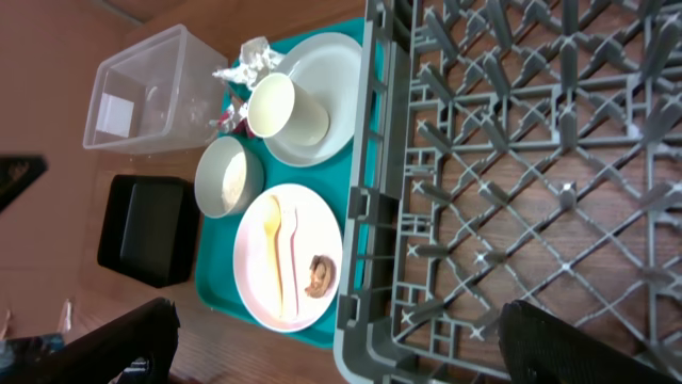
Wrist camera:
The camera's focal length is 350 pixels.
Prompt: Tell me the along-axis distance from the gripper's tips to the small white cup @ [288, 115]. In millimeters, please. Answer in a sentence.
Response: Along the tool axis, the small white cup @ [288, 115] sits beyond the tool tip by 316 millimeters.

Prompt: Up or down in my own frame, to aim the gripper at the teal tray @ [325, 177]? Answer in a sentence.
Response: In the tool frame, the vertical direction toward the teal tray @ [325, 177] is down.

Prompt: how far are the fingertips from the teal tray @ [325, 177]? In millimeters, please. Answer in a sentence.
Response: The Euclidean distance from the gripper fingertips to the teal tray @ [325, 177] is 362 millimeters.

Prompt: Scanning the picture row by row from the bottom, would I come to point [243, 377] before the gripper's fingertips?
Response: Yes.

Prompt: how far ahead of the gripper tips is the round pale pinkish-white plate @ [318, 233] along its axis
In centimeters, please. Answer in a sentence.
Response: Measured along the approach axis, the fingertips are short of the round pale pinkish-white plate @ [318, 233] by 30.6 centimeters.

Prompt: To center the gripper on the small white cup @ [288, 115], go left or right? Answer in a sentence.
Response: To grasp the small white cup @ [288, 115], the jaws have to slide left.

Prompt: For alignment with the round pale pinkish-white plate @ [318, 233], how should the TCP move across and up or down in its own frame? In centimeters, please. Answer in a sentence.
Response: The alignment correction needed for the round pale pinkish-white plate @ [318, 233] in the gripper's own frame is 2.7 centimeters to the left and 16.0 centimeters down.

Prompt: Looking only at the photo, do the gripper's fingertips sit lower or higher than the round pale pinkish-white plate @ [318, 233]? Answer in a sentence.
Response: The gripper's fingertips are lower in the photo.

